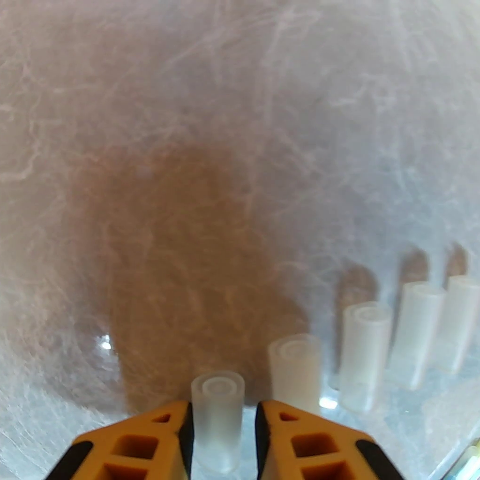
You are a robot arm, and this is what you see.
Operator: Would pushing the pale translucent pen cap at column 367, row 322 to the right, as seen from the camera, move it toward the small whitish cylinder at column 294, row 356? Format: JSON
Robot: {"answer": "no"}
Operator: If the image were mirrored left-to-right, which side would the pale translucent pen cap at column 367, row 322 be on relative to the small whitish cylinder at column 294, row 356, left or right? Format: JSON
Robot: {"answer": "left"}
